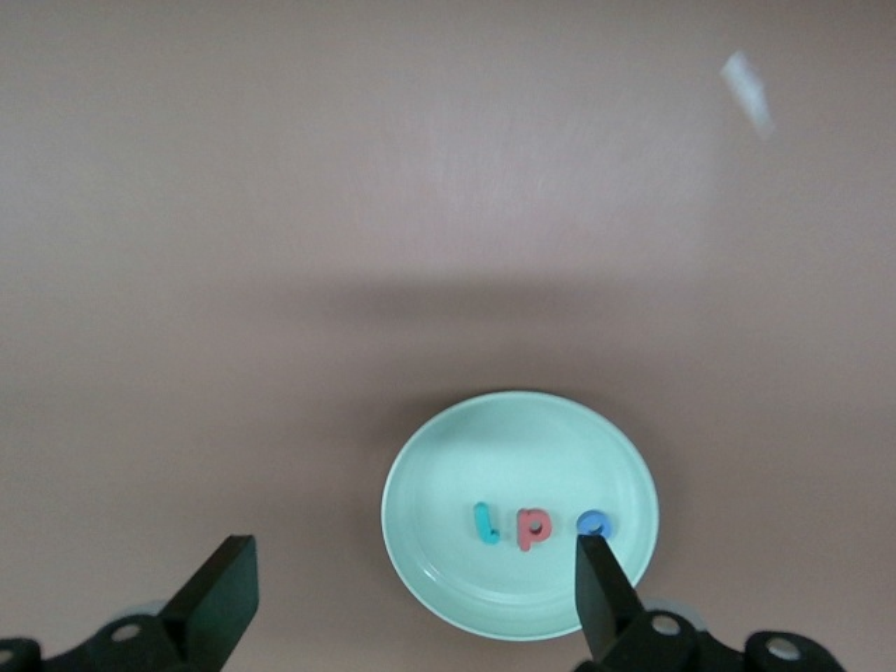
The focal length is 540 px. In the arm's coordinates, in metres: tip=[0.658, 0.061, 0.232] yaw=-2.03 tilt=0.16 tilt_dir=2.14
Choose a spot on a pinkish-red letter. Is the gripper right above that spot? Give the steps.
Pinkish-red letter: pixel (529, 527)
Going straight down, the gripper lands at: (465, 354)
Error right in the picture ≈ 0.048 m
Error up in the picture ≈ -0.133 m
Picture right, in the arm's axes = (cos(yaw), sin(yaw)) = (cos(-2.03), sin(-2.03)) = (-0.443, -0.896)
Picture up, in the arm's axes = (-sin(yaw), cos(yaw)) = (0.896, -0.443)
Move = error right · picture right + error up · picture up = 0.048 · (-0.443, -0.896) + (-0.133) · (0.896, -0.443) = (-0.140, 0.016) m
New position = tip + move = (0.658, 0.061) + (-0.140, 0.016) = (0.518, 0.077) m
Length of the move = √((-0.140)² + 0.016²) = 0.141 m
Lined up (within 0.02 m)? 0.141 ≥ 0.02, so no
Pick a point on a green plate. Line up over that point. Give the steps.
Green plate: pixel (461, 461)
Going straight down, the gripper lands at: (465, 354)
Error right in the picture ≈ -0.004 m
Error up in the picture ≈ -0.080 m
Picture right, in the arm's axes = (cos(yaw), sin(yaw)) = (cos(-2.03), sin(-2.03)) = (-0.443, -0.896)
Picture up, in the arm's axes = (-sin(yaw), cos(yaw)) = (0.896, -0.443)
Move = error right · picture right + error up · picture up = -0.004 · (-0.443, -0.896) + (-0.080) · (0.896, -0.443) = (-0.070, 0.039) m
New position = tip + move = (0.658, 0.061) + (-0.070, 0.039) = (0.588, 0.100) m
Length of the move = √((-0.070)² + 0.039²) = 0.080 m
Lined up before the move (within 0.02 m)? 0.080 ≥ 0.02, so no
